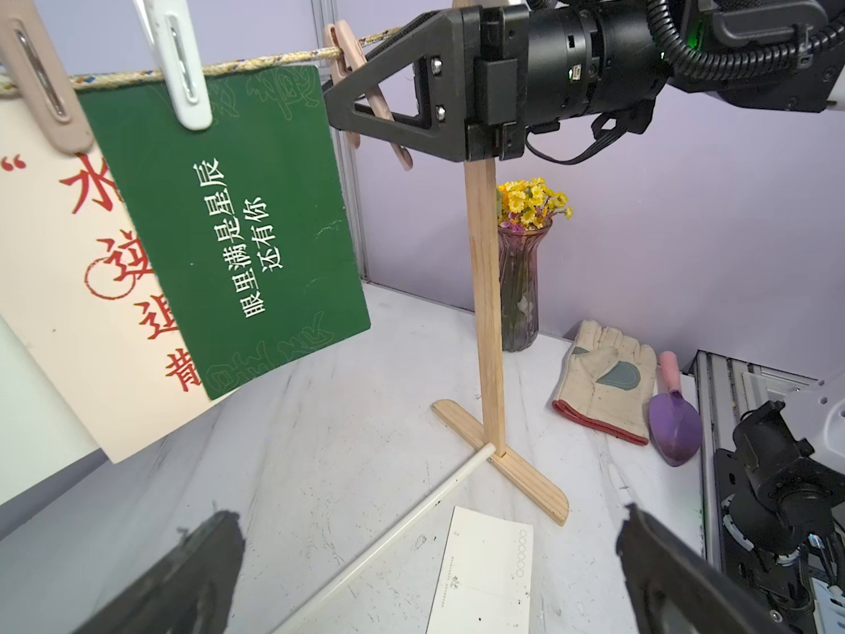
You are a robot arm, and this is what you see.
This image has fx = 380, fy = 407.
Input: Determine whether the green card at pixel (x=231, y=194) is positioned to the right of the gripper in the frame. Return JSON.
Output: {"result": false}
Input: Let me know the depth of the white rod. Answer in millimetres. Return JSON.
Output: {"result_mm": 434}
Input: From the jaws, how far left or right is the white rod, in millimetres? Return JSON. Use signs: + is right.
Output: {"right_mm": -44}
Input: Ignoring left-right and up-down, how far ahead of the fingers along the approach axis is the green card, in millimetres? Return JSON.
Output: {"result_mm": 143}
Input: on the wrist cam picture how far up or down is the green card from where the fingers aim
Answer in millimetres. Return JSON. Use signs: + is up.
Output: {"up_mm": 50}
